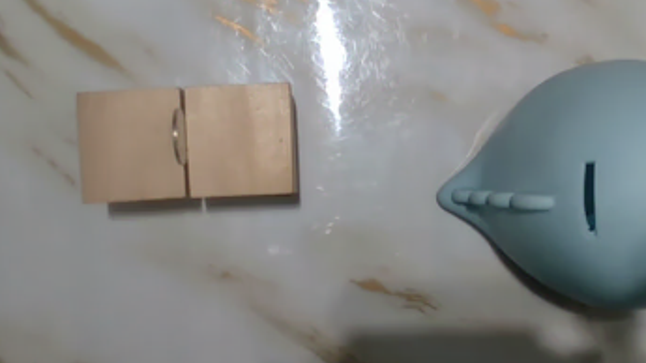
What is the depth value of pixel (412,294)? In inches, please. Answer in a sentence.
Pixel (412,294) has a depth from the camera of 16.8 in.

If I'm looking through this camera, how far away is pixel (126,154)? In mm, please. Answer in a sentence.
Pixel (126,154) is at a depth of 379 mm.

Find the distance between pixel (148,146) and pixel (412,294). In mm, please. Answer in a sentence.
The distance of pixel (148,146) from pixel (412,294) is about 151 mm.

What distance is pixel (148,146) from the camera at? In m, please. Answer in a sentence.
Measured from the camera, pixel (148,146) is 0.379 m away.

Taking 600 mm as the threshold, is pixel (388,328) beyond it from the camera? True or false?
false

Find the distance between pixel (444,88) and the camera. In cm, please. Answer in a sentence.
From the lens, pixel (444,88) is about 42.5 cm away.

